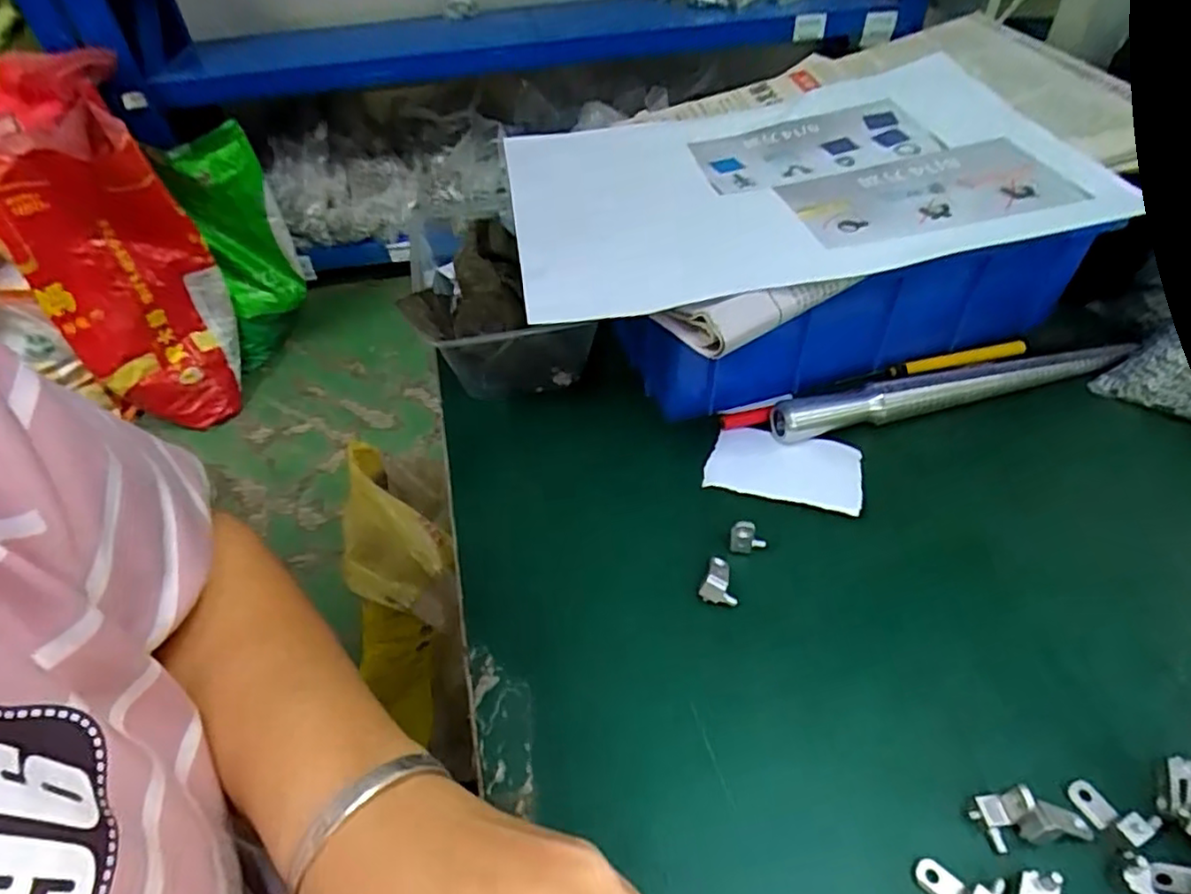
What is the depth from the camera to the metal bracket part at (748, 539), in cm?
31.2
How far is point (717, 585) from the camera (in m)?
0.30
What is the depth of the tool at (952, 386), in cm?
37.4
